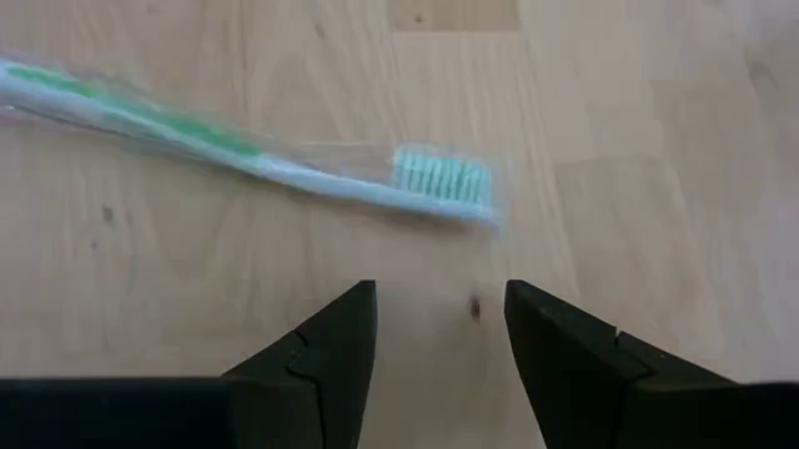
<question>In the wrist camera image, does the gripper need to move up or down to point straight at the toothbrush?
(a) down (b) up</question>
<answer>(b) up</answer>
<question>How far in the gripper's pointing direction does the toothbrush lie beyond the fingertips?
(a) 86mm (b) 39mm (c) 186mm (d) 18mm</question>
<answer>(d) 18mm</answer>
